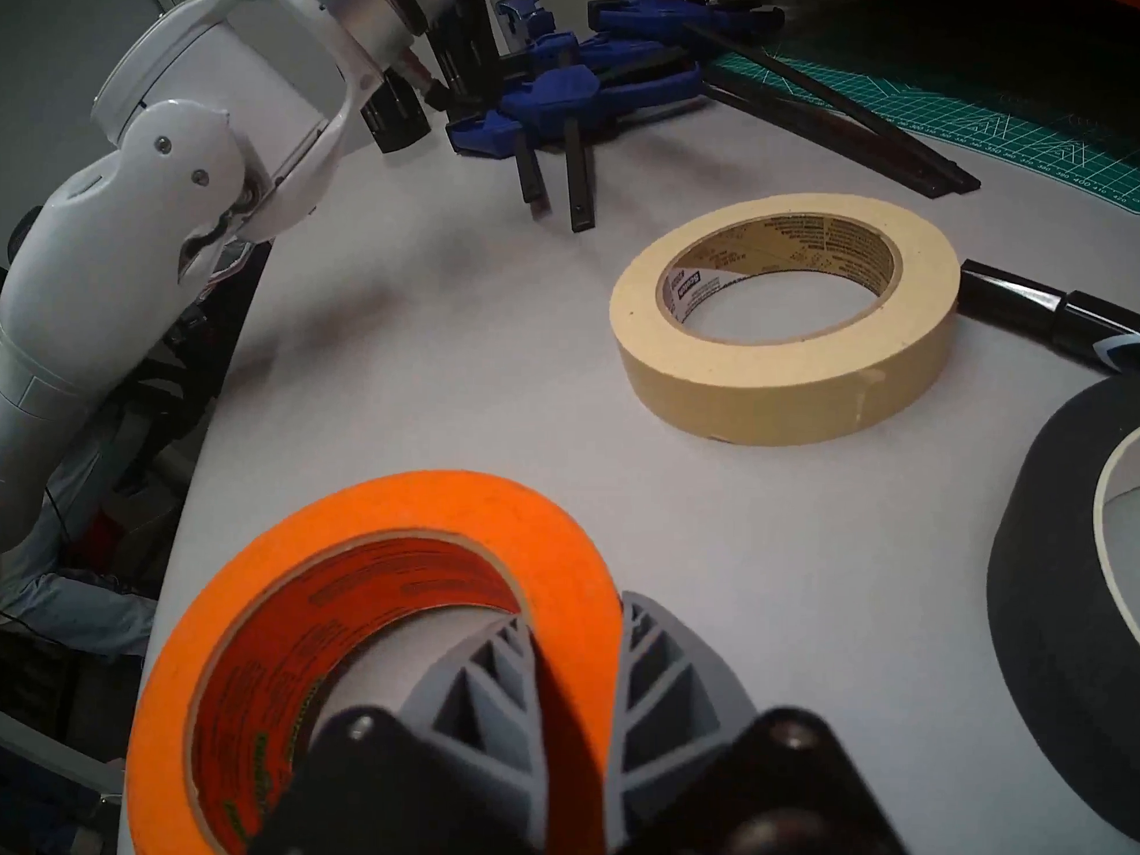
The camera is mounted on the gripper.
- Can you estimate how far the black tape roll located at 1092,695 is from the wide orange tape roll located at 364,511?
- Best guess: 16.2 cm.
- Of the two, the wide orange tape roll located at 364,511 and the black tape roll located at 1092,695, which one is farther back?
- The wide orange tape roll is deeper.
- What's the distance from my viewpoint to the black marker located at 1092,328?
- I'd estimate 13.9 cm.
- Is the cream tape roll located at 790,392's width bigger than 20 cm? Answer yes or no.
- No.
